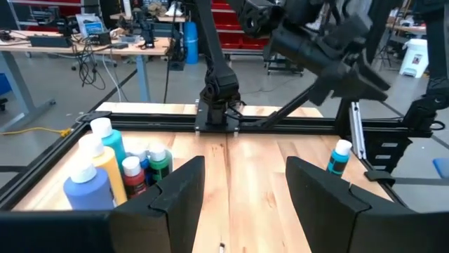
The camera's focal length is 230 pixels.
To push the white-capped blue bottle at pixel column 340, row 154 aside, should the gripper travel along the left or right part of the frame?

right

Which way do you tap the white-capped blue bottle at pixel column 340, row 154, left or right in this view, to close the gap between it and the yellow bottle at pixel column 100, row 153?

left

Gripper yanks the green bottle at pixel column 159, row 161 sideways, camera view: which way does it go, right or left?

right

